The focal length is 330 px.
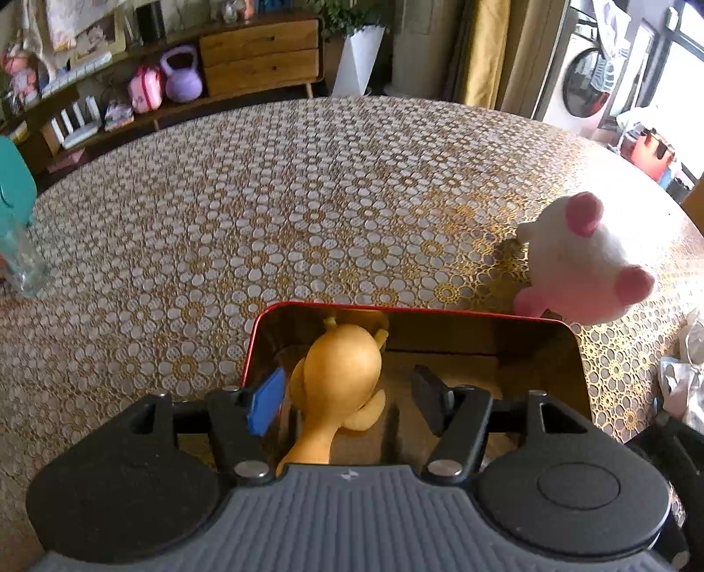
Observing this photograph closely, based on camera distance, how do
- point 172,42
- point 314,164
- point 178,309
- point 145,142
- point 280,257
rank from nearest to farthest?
point 178,309 < point 280,257 < point 314,164 < point 145,142 < point 172,42

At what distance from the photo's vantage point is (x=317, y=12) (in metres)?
1.04

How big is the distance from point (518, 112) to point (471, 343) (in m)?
1.61

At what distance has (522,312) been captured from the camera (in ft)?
0.75

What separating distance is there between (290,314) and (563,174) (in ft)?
1.38

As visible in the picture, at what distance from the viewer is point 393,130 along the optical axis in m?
0.39

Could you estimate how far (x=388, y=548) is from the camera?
0.04 metres

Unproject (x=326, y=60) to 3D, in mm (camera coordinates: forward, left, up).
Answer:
(1238, 103, 1072)

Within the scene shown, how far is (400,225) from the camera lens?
28.8 cm

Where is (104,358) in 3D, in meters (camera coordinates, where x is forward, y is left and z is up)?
(0.203, 0.192, -0.051)

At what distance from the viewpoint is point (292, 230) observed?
0.919 ft

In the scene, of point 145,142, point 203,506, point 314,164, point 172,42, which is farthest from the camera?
point 172,42

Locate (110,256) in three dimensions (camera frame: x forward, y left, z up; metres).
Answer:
(0.260, 0.234, 0.036)

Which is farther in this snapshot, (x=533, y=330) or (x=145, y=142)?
(x=145, y=142)

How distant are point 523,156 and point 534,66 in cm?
124.1

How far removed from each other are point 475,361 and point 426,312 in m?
0.07

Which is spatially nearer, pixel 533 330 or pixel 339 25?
pixel 533 330

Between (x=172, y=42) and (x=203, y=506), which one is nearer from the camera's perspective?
(x=203, y=506)

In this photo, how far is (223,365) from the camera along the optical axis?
0.21 metres

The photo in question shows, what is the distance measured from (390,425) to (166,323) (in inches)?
7.02

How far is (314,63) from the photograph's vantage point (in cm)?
119.4

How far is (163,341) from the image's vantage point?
0.709ft

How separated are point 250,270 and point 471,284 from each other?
0.587 feet
